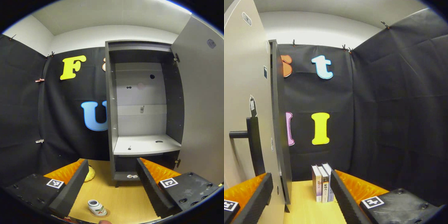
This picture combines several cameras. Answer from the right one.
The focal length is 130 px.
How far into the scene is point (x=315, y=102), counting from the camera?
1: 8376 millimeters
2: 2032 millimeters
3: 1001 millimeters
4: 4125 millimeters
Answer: 3
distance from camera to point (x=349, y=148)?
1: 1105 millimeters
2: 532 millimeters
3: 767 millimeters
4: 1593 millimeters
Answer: 1
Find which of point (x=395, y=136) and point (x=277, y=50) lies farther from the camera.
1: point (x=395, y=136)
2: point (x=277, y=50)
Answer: 1
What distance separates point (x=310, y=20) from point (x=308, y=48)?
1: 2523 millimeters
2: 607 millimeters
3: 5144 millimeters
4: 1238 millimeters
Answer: 2
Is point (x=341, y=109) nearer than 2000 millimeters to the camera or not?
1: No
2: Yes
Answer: 2
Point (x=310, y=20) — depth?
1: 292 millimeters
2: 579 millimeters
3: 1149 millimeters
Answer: 3
